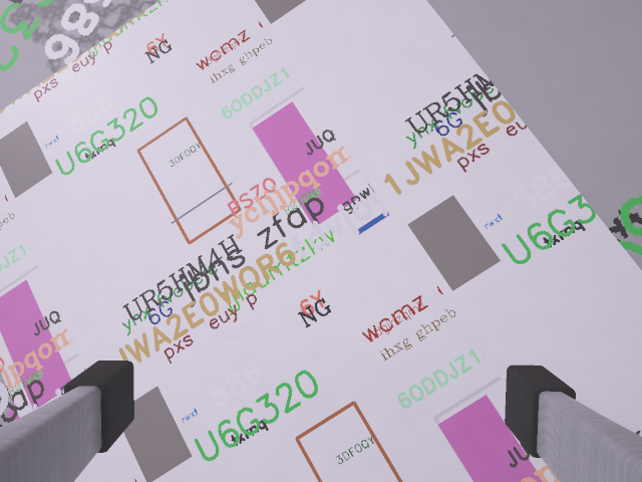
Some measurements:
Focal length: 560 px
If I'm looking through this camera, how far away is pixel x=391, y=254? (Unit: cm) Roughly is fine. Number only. 19
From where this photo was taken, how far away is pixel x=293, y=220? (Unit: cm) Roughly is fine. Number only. 20
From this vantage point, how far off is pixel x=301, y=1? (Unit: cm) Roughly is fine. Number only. 22
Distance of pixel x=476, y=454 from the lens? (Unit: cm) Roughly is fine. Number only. 18
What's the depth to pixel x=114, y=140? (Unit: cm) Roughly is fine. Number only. 22
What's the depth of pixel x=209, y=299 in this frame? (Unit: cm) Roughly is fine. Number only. 20
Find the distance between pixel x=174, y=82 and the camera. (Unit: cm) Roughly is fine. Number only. 22
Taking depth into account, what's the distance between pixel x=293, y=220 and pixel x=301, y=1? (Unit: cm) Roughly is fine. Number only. 9
